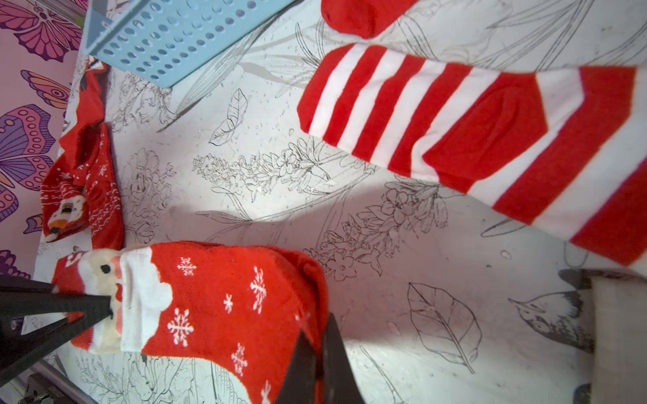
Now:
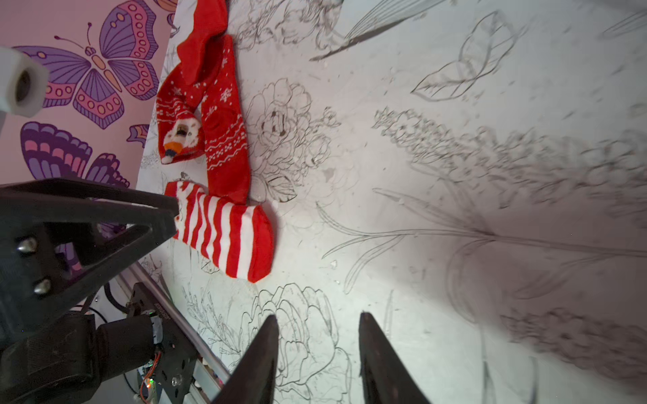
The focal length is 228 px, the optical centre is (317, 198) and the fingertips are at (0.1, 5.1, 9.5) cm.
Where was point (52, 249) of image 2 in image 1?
out of view
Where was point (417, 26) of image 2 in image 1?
[208, 101]
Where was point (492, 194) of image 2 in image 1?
[248, 195]
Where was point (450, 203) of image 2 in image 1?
[232, 208]
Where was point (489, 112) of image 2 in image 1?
[242, 147]
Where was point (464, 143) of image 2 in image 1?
[234, 168]
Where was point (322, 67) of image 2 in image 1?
[164, 135]
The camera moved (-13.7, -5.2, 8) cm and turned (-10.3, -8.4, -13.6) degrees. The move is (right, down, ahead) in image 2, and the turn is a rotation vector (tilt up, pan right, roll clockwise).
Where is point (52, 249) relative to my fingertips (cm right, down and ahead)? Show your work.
Same point in image 1: out of view, so can't triangulate
Estimated depth ~ 12.3 cm
Right of the camera ~ -14.4 cm
Down from the camera ~ 2.6 cm
Offset = (right, down, depth) - fingertips = (-14.4, 2.6, 12.3) - (0.1, 5.1, 9.5) = (-14.5, -2.5, 2.8) cm
Between the fingers? no
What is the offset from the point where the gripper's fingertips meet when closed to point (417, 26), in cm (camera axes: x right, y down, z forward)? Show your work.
Same point in image 1: (208, 101)
Lens distortion: small
Without the rotation = (208, 101) rotated by (10.3, 8.4, 13.6) degrees = (269, 34)
Shift in x = 269 - 417 = -148 px
Pixels from centre = 269 - 317 = -48 px
Depth = (focal length * move right - pixels from centre * move ahead) / shift = (228 * (-13.7) - (-48) * 8) / (-148) = (-3123.6 - (-384)) / (-148) = -2739.6 / (-148) = 18.5 cm
Right of the camera ~ 8.1 cm
Down from the camera ~ -13.1 cm
Offset = (right, down, depth) - fingertips = (8.1, -13.1, 18.5) - (0.1, 5.1, 9.5) = (8.0, -18.2, 9.0) cm
Between the fingers? no
